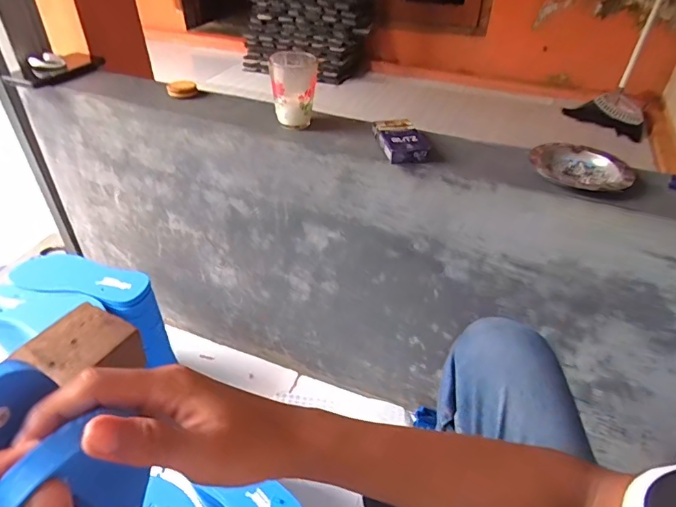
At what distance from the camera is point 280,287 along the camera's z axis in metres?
0.825

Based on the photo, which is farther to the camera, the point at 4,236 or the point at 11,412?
the point at 4,236

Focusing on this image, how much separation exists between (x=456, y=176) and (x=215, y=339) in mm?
677

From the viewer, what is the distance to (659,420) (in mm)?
640

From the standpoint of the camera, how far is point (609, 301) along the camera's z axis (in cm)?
57.9

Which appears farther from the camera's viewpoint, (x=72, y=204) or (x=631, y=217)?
(x=72, y=204)

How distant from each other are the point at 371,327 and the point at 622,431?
0.405 meters

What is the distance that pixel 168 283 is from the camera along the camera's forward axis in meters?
0.943

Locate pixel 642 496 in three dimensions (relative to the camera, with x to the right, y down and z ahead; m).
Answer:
(0.190, 0.152, 0.285)

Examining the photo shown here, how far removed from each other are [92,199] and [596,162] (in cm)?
86.5

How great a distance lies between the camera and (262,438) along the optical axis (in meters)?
0.253

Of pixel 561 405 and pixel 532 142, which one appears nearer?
pixel 561 405

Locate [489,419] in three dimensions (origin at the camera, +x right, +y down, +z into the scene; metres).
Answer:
(0.142, 0.156, 0.428)

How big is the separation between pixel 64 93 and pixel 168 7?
194.6 centimetres

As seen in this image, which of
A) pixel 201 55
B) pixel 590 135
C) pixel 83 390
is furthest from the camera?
pixel 201 55

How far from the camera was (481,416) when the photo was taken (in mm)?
433

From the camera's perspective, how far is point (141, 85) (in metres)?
0.751

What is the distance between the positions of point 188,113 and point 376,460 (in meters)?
0.585

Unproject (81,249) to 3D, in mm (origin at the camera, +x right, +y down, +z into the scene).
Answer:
(-571, -10, 1016)

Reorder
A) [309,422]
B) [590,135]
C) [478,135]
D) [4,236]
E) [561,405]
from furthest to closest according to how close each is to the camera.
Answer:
[478,135], [590,135], [4,236], [561,405], [309,422]

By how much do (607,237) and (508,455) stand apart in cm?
32.8

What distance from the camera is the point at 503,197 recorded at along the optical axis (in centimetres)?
55.9

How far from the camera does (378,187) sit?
2.037 ft
